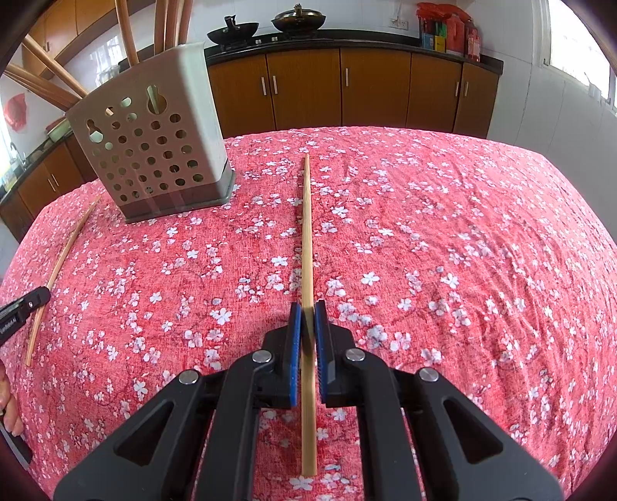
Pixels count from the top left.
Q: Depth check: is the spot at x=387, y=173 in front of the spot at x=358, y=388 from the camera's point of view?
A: No.
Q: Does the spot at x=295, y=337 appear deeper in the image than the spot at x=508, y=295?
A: No.
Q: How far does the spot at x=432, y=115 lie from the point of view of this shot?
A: 119.5 cm.
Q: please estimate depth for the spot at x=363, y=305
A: 13.2 cm.
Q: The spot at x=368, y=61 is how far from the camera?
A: 94.8 cm.
